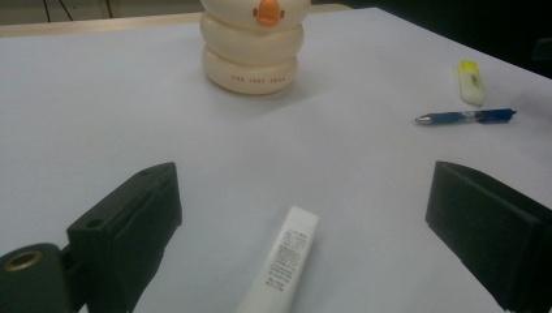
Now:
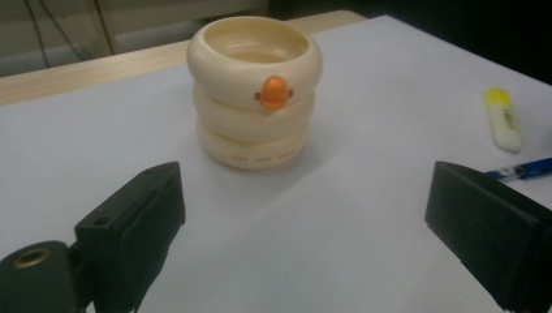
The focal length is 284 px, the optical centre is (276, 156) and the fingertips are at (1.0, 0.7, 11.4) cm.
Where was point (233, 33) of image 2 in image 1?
out of view
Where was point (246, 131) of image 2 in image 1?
[244, 50]
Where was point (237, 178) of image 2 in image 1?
[234, 100]
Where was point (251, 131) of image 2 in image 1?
[249, 50]
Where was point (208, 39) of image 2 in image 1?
out of view
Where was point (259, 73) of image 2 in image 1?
out of view
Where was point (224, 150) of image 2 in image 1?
[224, 71]
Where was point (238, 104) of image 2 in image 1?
[239, 24]
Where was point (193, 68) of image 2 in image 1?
out of view
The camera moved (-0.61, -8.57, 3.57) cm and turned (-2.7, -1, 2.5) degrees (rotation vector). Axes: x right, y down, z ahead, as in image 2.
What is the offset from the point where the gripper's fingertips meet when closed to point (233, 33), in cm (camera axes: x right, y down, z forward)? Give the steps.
Match in image 1: out of view, so can't triangulate
Depth ≈ 24.0 cm
Right of the camera = (x - centre x) * depth / focal length = (233 - 276) * 24.0 / 284 = -3.6 cm
Down from the camera = (y - centre y) * depth / focal length = (33 - 156) * 24.0 / 284 = -10.4 cm
Offset = (right, down, depth) - fingertips = (-3.6, -10.4, 24.0) - (1.0, 0.7, 11.4) = (-4.6, -11.1, 12.6) cm
If I closed now, would that point be between the fingertips? no
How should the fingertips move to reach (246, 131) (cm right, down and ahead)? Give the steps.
Match in image 1: (244, 50)
Lens distortion: small
With the camera's turn undone = (244, 50) rotated by (2.7, 1, -2.5) degrees = (243, 36)
Parallax in y = 36 - 131 = -95 px
Pixels from centre = 36 - 156 = -120 px
Depth = (focal length * move down - pixels from centre * move ahead) / parallax = (284 * (-8.57) - (-120) * 3.57) / (-95) = (-2433.88 - (-428.4)) / (-95) = -2005.48 / (-95) = 21.1 cm
Right of the camera = (x - centre x) * depth / focal length = (246 - 276) * 21.1 / 284 = -2.2 cm
Down from the camera = (y - centre y) * depth / focal length = (131 - 156) * 21.1 / 284 = -1.9 cm
Offset = (right, down, depth) - fingertips = (-2.2, -1.9, 21.1) - (1.0, 0.7, 11.4) = (-3.2, -2.6, 9.7) cm
If I closed now, would that point be between the fingertips? no
